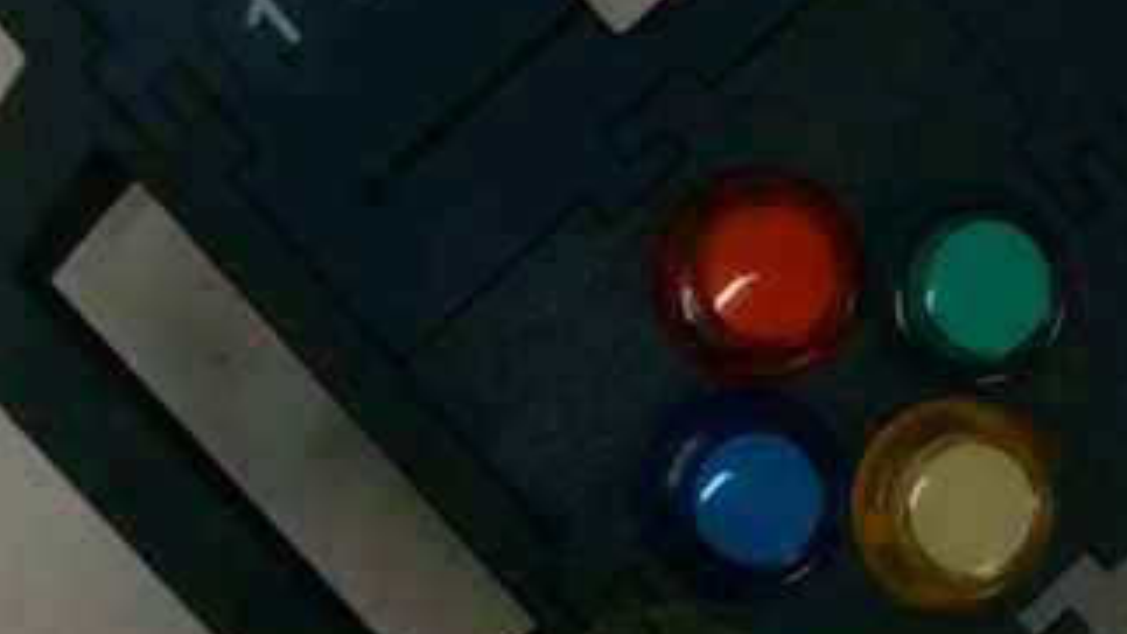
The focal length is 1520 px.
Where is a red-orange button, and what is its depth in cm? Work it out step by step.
Pixel: (761, 267)
Opposite edges: (757, 176), (757, 380)
Size in pixels = 380 - 176 = 204 px
Actual size ≈ 3.0 cm
Distance from the camera = focal length × actual size / size in pixels = 1520 × 3.0 / 204 = 22.4 cm
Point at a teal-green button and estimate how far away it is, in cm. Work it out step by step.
Pixel: (978, 288)
Opposite edges: (897, 294), (1055, 294)
Size in pixels = 1055 - 897 = 158 px
Actual size ≈ 2.4 cm
Distance from the camera = focal length × actual size / size in pixels = 1520 × 2.4 / 158 = 23.1 cm
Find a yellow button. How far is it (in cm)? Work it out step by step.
Pixel: (957, 509)
Opposite edges: (953, 397), (953, 611)
Size in pixels = 611 - 397 = 214 px
Actual size ≈ 3.3 cm
Distance from the camera = focal length × actual size / size in pixels = 1520 × 3.3 / 214 = 23.4 cm
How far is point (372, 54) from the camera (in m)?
0.22
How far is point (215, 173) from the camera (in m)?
0.22
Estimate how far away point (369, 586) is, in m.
0.29
